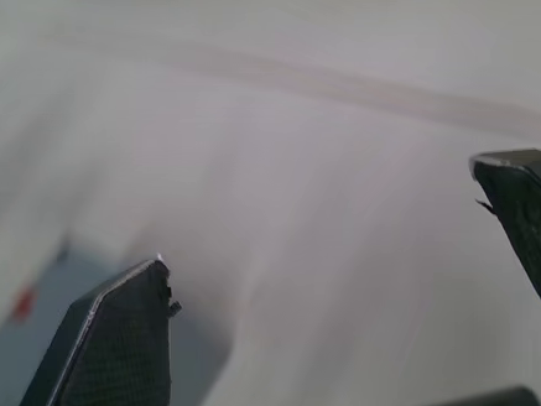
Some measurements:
[INFO] farthest of the surface at 51,284 and the surface at 165,312: the surface at 51,284
[INFO] the surface at 246,251 camera depth: 23.3 cm
[INFO] the surface at 79,400 depth from viewpoint: 6.9 cm
